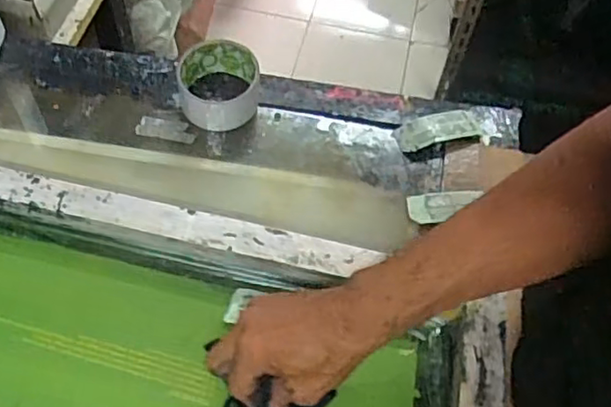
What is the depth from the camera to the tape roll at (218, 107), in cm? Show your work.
Opposite edges: (218, 39), (218, 133)
Actual size parallel to the image plane ≈ 9.7 cm
Size in pixels = 133 - 39 = 94 px
Focal length ≈ 620 px
Depth = focal length * actual size / size in pixels = 620 * 9.7 / 94 = 64.0 cm
